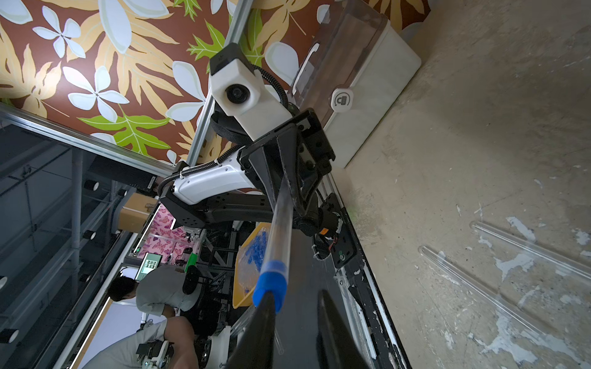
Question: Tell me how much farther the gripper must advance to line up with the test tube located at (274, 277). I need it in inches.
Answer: 0.3 in

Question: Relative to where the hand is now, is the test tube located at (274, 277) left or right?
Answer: left

